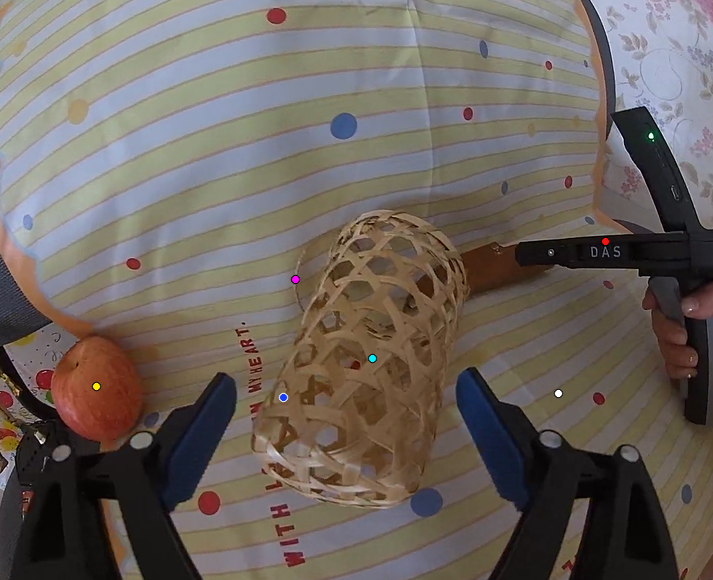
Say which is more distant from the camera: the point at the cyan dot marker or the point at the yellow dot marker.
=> The point at the yellow dot marker.
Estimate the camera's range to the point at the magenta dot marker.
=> Around 19.8 cm.
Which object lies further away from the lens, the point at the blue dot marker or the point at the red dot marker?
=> The point at the red dot marker.
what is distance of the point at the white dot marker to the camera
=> Around 15.8 cm.
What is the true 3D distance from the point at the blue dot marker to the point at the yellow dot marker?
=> Around 15.1 cm.
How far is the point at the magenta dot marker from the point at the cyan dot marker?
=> Around 10.8 cm.
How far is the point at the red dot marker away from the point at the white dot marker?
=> Around 9.6 cm.
